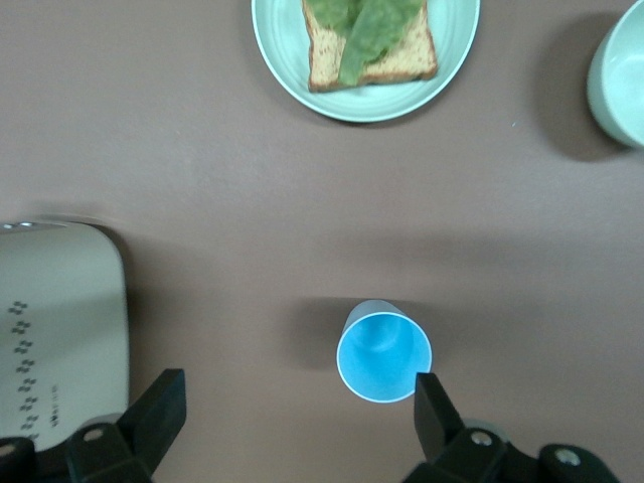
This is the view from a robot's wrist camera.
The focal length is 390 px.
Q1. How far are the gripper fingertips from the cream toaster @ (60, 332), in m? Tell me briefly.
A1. The cream toaster @ (60, 332) lies roughly 0.227 m from the fingertips.

